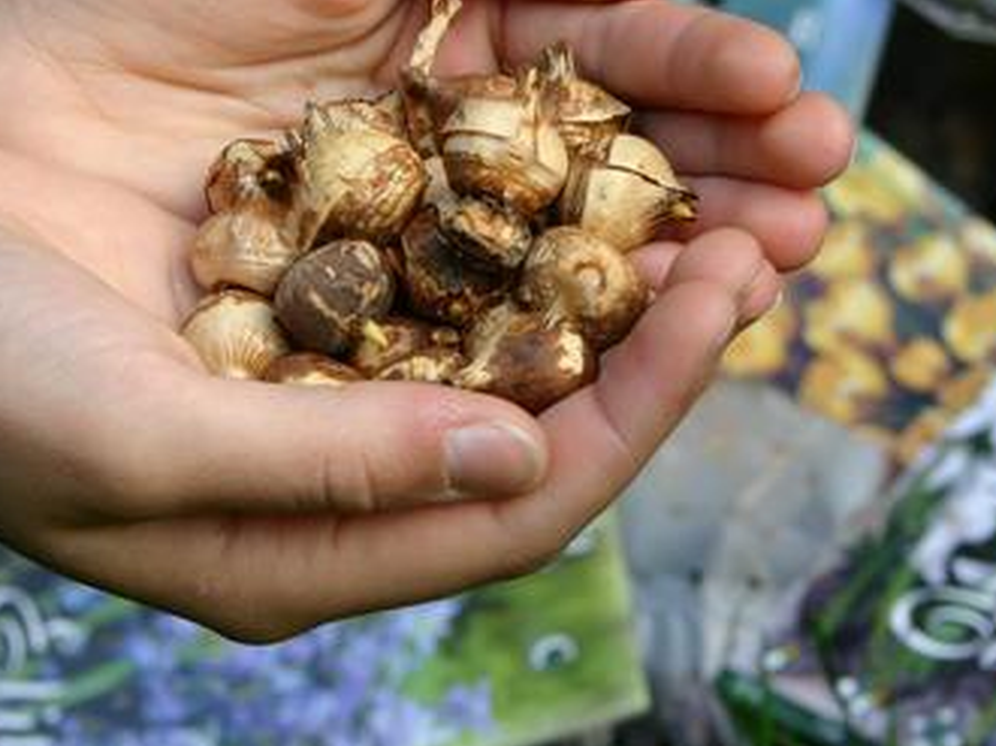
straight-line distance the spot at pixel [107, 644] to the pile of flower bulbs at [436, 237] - 129 mm
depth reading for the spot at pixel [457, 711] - 539 mm
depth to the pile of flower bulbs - 469 mm
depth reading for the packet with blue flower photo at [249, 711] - 545 mm
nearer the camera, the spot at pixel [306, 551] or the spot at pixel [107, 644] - the spot at pixel [306, 551]
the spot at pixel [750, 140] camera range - 470 mm
